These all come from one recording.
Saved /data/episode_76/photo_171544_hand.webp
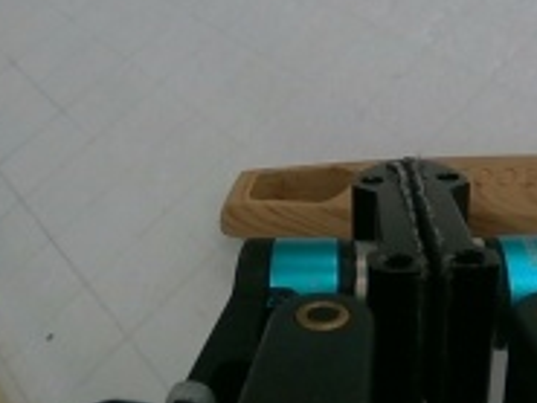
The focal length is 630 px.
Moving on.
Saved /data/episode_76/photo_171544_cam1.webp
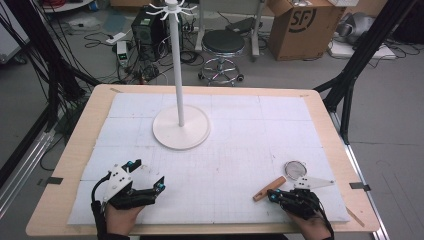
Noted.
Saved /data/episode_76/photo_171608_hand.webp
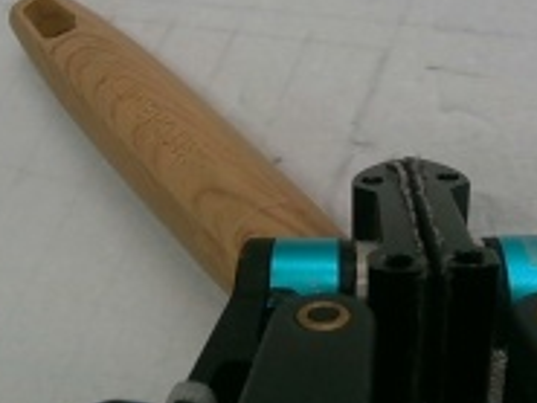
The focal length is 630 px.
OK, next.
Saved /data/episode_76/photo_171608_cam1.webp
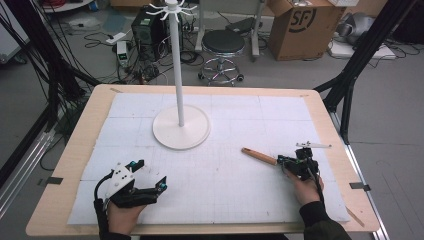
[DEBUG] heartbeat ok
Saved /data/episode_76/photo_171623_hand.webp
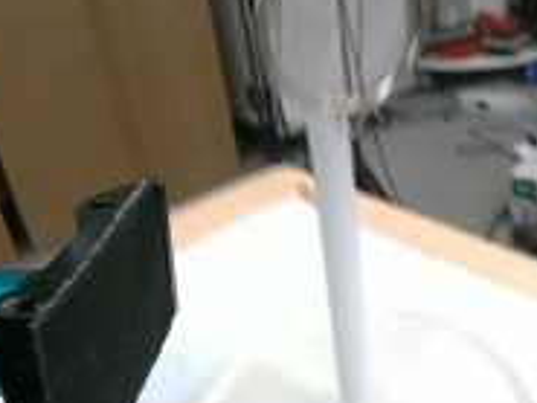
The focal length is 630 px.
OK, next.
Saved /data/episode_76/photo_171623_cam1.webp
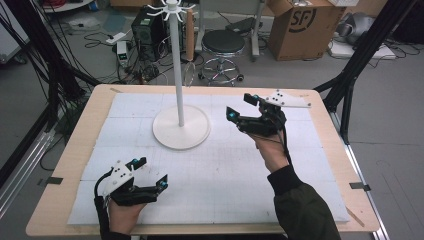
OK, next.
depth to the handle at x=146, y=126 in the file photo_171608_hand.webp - 123 mm.
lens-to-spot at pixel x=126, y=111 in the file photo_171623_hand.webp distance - 2106 mm.
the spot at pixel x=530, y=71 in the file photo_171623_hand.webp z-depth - 2797 mm.
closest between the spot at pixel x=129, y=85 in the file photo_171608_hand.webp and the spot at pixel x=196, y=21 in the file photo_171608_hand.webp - The spot at pixel x=129, y=85 in the file photo_171608_hand.webp.
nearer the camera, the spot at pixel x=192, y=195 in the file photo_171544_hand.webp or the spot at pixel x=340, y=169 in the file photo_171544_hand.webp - The spot at pixel x=340, y=169 in the file photo_171544_hand.webp.
